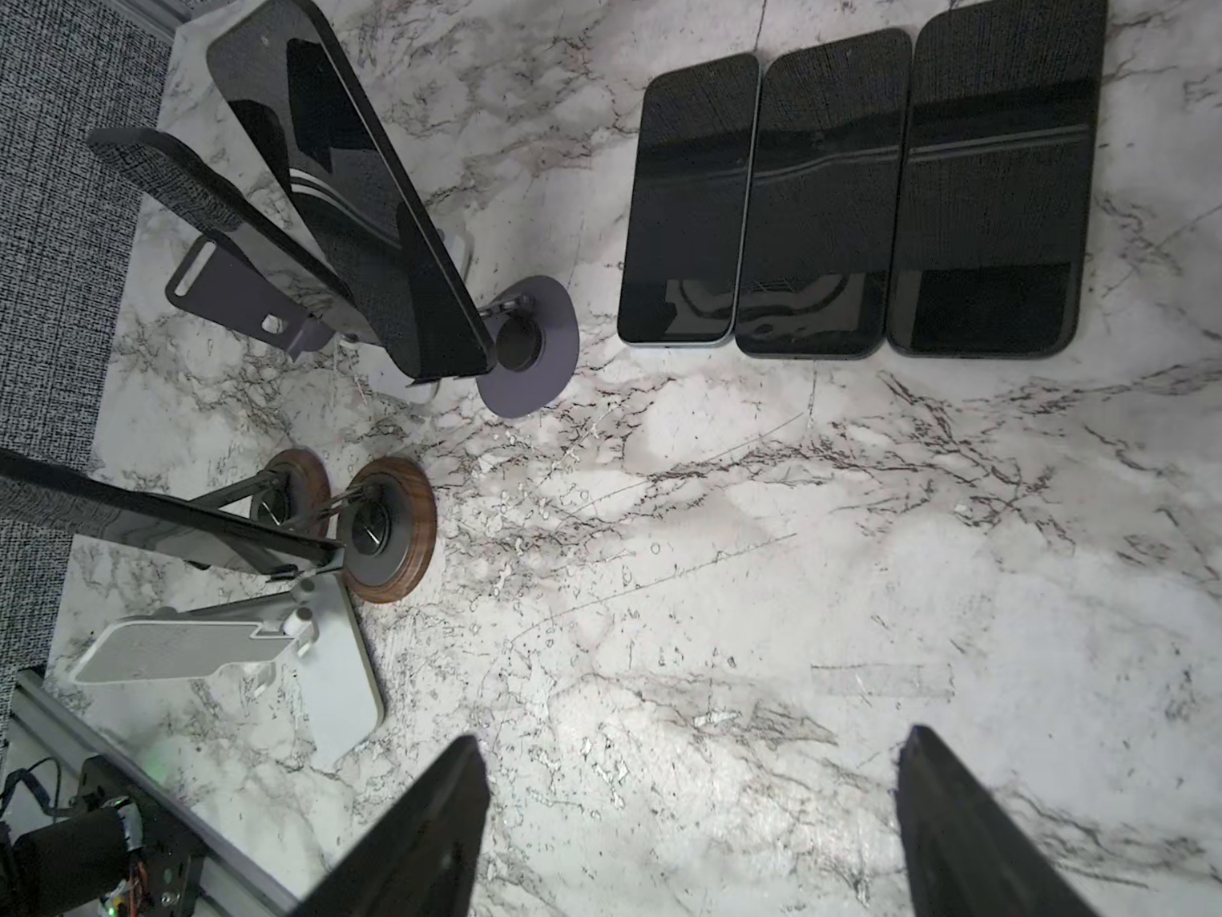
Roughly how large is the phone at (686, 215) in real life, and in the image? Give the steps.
Actual span ~ 14.6 cm
Edge pixels: (672, 344), (703, 64)
Span in the image = sqrt((703 - 672)**2 + (344 - 64)**2) = 282 px
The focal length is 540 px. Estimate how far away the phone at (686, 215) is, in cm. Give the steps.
Distance from the camera = focal length * actual span / span in the image = 540 * 14.6 / 282 = 28.0 cm
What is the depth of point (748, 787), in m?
0.25
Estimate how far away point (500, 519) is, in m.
0.33
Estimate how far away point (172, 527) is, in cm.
25.4
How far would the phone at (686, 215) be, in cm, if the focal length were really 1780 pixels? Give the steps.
Distance from the camera = focal length * actual span / span in the image = 1780 * 14.6 / 282 = 92.2 cm
